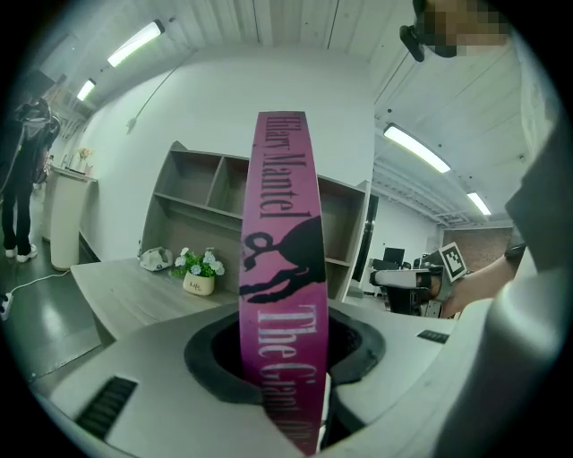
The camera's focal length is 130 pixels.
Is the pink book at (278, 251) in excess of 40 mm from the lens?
Yes.
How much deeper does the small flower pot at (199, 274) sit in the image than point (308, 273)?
It's 357 mm deeper.
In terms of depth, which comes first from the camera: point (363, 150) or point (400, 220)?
Closer: point (363, 150)
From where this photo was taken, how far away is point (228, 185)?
Its depth is about 565 mm.
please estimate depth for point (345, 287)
Its depth is about 443 mm.
